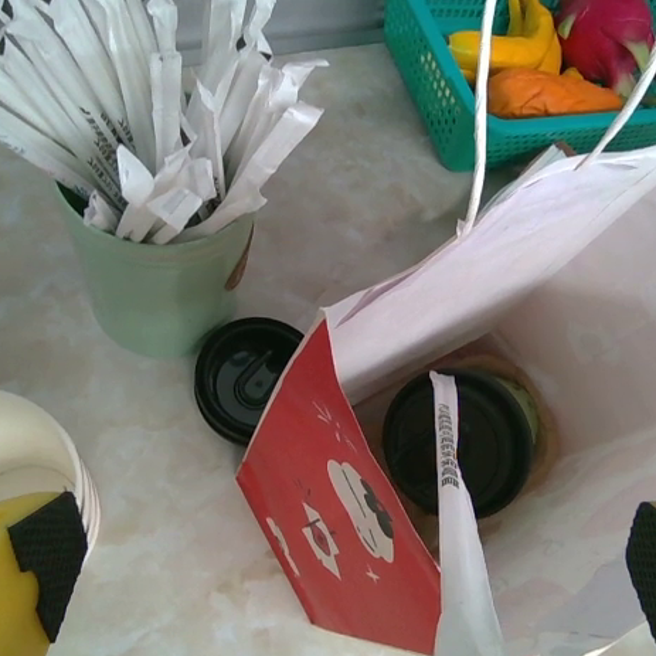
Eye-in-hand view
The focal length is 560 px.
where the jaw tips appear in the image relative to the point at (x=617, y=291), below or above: below
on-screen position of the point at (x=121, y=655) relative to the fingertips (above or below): below
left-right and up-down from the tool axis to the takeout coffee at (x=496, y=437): right: 78 mm / down: 122 mm
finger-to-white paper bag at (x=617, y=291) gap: 274 mm
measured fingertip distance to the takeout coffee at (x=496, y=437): 233 mm
